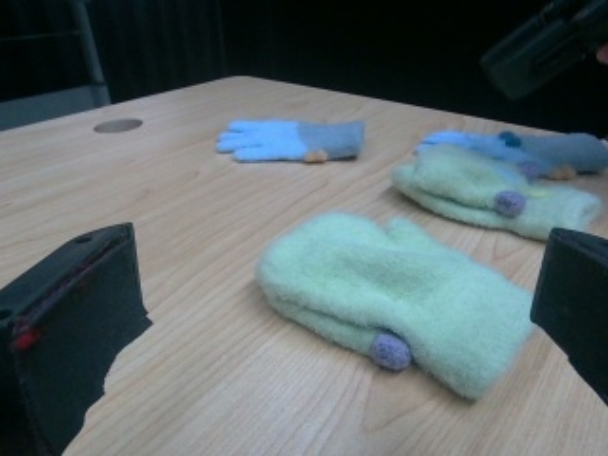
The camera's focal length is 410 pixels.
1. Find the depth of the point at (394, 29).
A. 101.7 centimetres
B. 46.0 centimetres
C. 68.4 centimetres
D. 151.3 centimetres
C
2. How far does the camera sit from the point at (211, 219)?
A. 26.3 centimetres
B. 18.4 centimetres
A
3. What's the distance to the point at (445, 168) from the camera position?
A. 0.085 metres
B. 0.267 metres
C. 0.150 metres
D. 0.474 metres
B
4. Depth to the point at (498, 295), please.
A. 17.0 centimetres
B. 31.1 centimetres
A
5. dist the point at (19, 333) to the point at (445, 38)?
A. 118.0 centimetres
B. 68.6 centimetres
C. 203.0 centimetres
B
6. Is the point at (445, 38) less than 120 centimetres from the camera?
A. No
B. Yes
B
